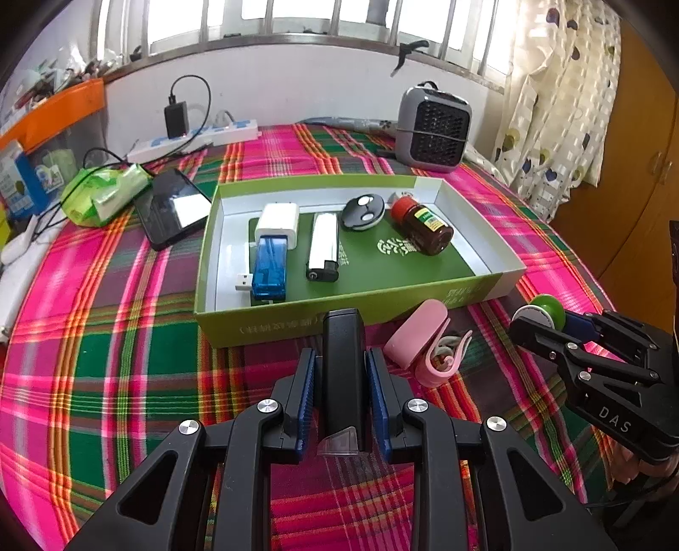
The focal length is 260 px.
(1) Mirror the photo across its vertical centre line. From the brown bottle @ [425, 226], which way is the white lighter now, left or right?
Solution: right
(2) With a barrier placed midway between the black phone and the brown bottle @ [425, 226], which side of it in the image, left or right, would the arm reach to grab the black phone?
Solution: left
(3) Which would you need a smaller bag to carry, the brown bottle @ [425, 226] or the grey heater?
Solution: the brown bottle
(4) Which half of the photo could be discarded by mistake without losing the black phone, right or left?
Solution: right
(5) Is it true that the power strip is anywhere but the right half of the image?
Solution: yes
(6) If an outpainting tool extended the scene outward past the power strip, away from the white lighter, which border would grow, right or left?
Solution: left
